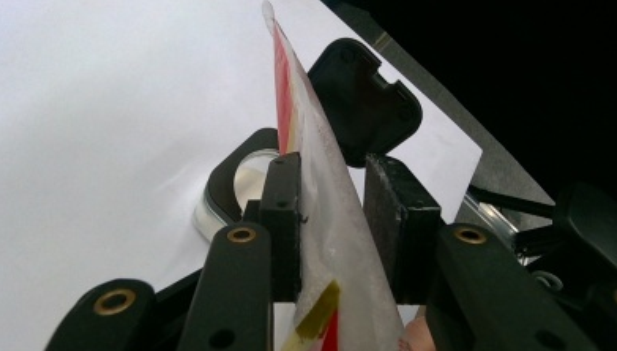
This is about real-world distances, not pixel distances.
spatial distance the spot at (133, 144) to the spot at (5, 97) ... 0.094 m
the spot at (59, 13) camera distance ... 0.286 m
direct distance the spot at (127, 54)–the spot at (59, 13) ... 0.063 m
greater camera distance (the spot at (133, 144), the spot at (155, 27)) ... the spot at (155, 27)
